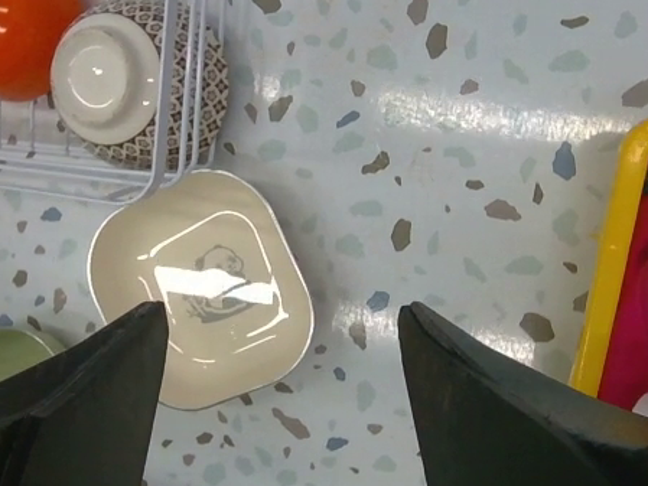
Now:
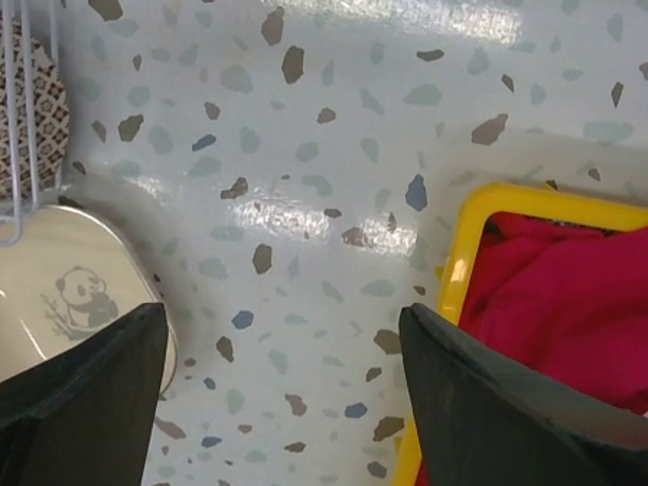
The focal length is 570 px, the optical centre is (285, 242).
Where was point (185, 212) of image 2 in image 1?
[326, 188]
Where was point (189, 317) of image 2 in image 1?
[323, 299]
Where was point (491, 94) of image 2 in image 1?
[641, 56]
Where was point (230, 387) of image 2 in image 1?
[361, 378]
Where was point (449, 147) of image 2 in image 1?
[598, 112]
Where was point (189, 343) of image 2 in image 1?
[321, 328]
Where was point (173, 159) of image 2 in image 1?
[318, 136]
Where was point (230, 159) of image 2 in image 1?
[372, 134]
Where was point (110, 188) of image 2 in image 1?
[256, 166]
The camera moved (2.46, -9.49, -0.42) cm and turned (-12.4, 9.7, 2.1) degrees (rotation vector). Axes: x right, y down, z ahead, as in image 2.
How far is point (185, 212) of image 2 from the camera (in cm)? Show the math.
In image 1: (326, 188)
Lens distortion: small
Without the rotation = (326, 188) rotated by (12.4, -9.7, -2.1) degrees = (224, 59)
Disparity in y = 59 - 212 = -153 px
Pixels from centre = 59 - 242 = -183 px
Depth = (focal length * move down - pixels from centre * move ahead) / disparity = (570 * (-9.49) - (-183) * (-0.42)) / (-153) = (-5409.3 - 76.86) / (-153) = -5486.16 / (-153) = 35.9 cm
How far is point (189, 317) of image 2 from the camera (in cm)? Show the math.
In image 1: (323, 299)
Lens distortion: small
Without the rotation = (323, 299) rotated by (12.4, -9.7, -2.1) degrees = (226, 175)
Disparity in y = 175 - 317 = -142 px
Pixels from centre = 175 - 242 = -67 px
Depth = (focal length * move down - pixels from centre * move ahead) / disparity = (570 * (-9.49) - (-67) * (-0.42)) / (-142) = (-5409.3 - 28.14) / (-142) = -5437.44 / (-142) = 38.3 cm
